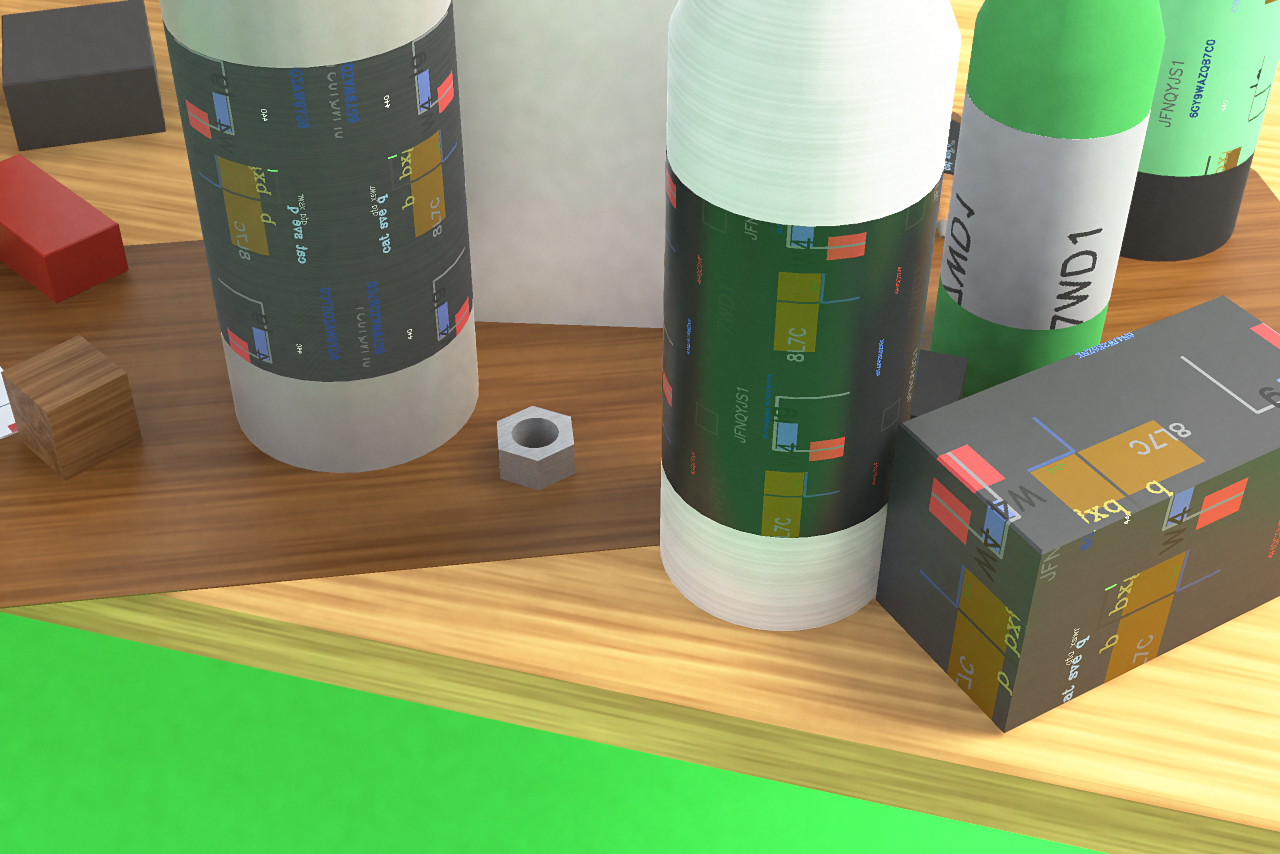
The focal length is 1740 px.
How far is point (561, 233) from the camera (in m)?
0.641
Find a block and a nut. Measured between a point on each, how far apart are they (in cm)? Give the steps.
Block: pixel (72, 407), depth ≈ 58.3 cm
Nut: pixel (535, 447), depth ≈ 61.1 cm
Offset in the image plane ≈ 15.4 cm
Depth offset = 61.1 − 58.3 = 2.8 cm
Straight-line distance = √(offset in the image plane² + depth offset²) = √(15.4² + 2.8²) = 15.7 cm
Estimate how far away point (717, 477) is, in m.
0.512
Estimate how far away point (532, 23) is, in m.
0.587
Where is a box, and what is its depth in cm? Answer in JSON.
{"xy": [80, 74], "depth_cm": 75.0}
